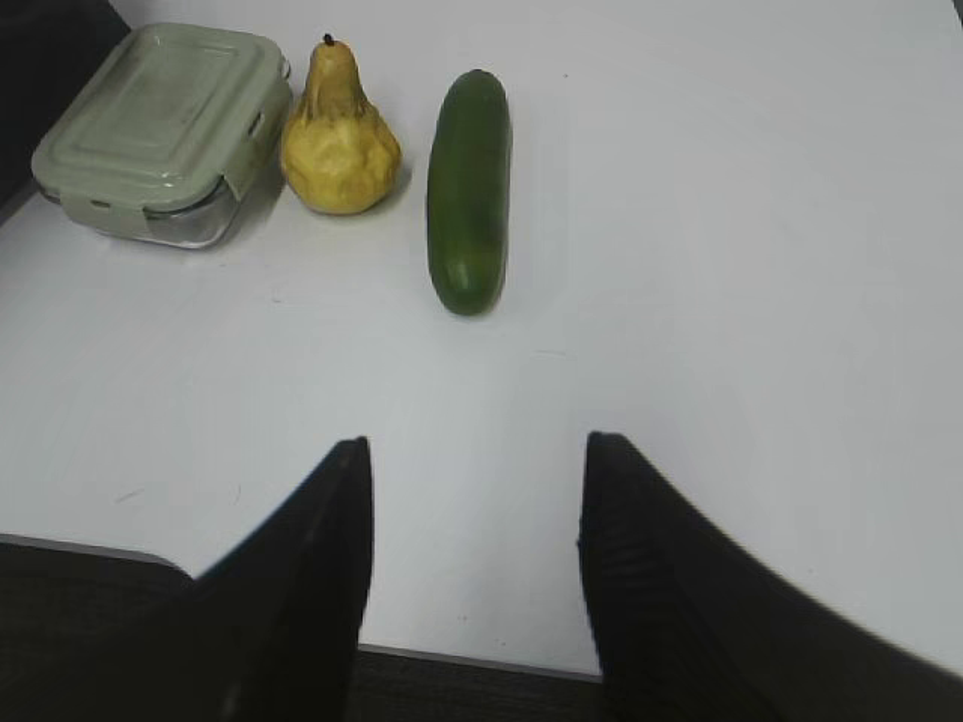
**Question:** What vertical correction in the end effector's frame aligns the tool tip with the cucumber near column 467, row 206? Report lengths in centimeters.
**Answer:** down 2.8 cm

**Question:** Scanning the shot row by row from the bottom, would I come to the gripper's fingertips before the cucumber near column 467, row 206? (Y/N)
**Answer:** Y

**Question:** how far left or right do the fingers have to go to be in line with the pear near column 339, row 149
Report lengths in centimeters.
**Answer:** left 6.9 cm

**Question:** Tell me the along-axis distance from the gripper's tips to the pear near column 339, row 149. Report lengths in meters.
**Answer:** around 0.306 m

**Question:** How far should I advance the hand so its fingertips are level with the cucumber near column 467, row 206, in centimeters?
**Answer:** around 28.8 cm

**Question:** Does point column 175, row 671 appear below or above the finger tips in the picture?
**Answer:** below

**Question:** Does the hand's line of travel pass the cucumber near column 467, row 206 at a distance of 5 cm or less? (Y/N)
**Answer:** Y

